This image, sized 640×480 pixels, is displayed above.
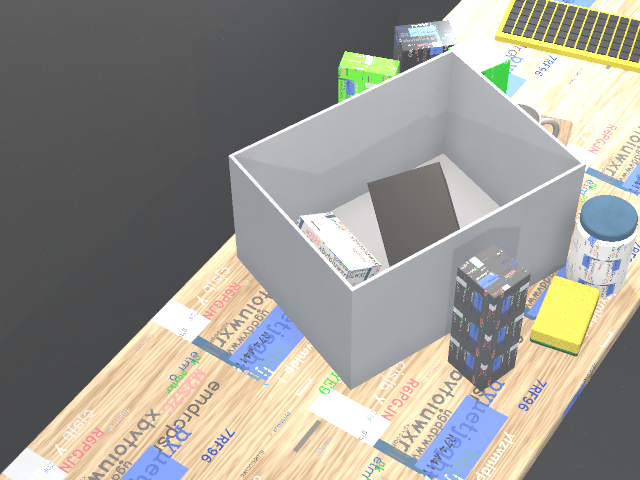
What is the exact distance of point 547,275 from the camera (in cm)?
198.2

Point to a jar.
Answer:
(603,244)

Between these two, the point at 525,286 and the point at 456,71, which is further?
the point at 456,71

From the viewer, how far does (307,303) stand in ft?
6.05

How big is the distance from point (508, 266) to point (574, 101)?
2.007ft

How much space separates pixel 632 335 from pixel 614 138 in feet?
3.07

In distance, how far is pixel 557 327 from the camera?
188.3 cm

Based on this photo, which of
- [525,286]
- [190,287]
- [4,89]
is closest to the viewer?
[525,286]

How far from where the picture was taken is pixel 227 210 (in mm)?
2576

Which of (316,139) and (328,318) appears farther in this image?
(316,139)

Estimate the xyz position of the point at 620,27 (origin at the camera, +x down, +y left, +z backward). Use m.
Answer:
(-0.378, -0.535, -2.343)

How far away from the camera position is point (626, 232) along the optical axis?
185.7 centimetres

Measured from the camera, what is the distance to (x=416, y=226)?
189.2 centimetres

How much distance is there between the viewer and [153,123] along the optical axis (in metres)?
2.21

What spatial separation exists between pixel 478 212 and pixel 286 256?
0.38 metres

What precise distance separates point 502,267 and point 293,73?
0.96m

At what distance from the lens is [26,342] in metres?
2.17

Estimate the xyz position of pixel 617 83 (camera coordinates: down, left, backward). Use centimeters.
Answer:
(-27.0, -51.3, -227.1)

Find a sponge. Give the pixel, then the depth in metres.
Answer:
(565, 315), 1.897 metres
